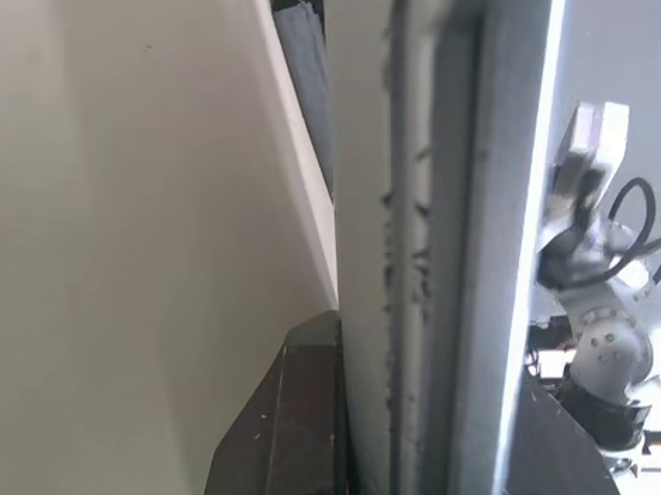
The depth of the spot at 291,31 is 9.3 inches.
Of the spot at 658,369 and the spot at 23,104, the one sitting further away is the spot at 658,369.
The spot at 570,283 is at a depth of 14.3 inches.
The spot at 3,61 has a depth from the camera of 4.3 inches.
